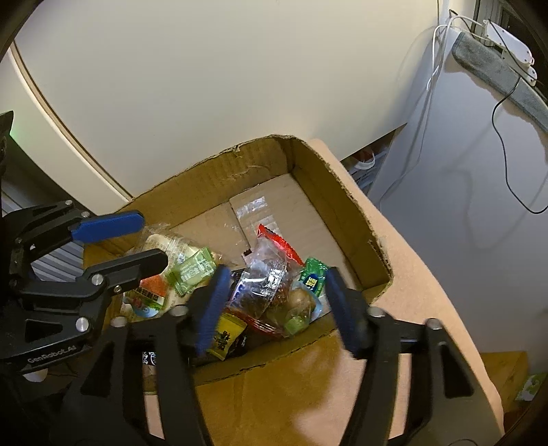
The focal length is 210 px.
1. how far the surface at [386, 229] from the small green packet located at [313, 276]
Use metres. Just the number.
0.102
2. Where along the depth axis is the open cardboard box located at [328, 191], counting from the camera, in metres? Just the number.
0.189
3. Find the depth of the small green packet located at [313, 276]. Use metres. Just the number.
0.183
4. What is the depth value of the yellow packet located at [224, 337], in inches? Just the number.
6.2
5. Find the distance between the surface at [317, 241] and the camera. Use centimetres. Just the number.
21.1
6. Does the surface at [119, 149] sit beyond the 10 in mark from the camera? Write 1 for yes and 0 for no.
0
